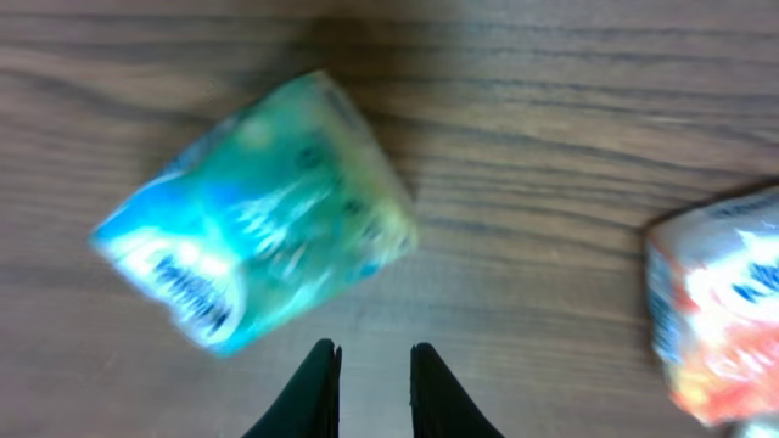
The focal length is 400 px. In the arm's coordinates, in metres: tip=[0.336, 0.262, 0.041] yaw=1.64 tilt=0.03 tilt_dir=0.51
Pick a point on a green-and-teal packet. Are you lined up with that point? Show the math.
Green-and-teal packet: pixel (269, 219)
Where the gripper would land: (384, 261)
Error right in the image ≈ -0.026 m
Error up in the image ≈ 0.034 m
Image right, in the arm's axes = (cos(yaw), sin(yaw)) = (cos(1.64), sin(1.64)) = (-0.069, 0.998)
Image up, in the arm's axes = (-sin(yaw), cos(yaw)) = (-0.998, -0.069)
Move = error right × image right + error up × image up = -0.026 × (-0.069, 0.998) + 0.034 × (-0.998, -0.069) = (-0.032, -0.028) m
Goal = tip + move = (0.336, 0.262) + (-0.032, -0.028) = (0.304, 0.234) m
Length of the move = √((-0.032)² + (-0.028)²) = 0.043 m
Lined up (within 0.02 m)? 0.043 ≥ 0.02, so no
